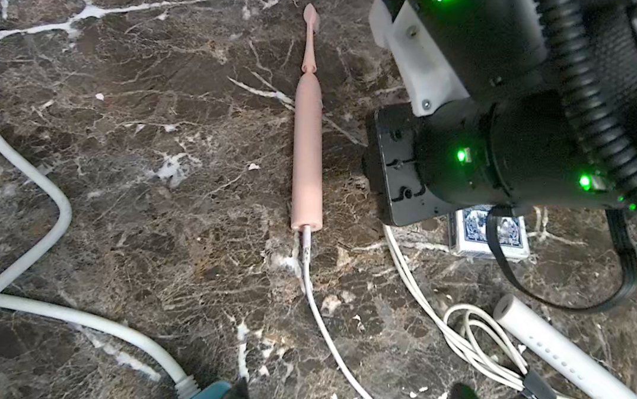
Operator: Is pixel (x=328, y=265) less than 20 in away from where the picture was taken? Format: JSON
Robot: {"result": true}
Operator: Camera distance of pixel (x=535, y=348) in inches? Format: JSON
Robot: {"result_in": 12.3}
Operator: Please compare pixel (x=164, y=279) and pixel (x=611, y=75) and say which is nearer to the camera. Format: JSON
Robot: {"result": "pixel (x=611, y=75)"}
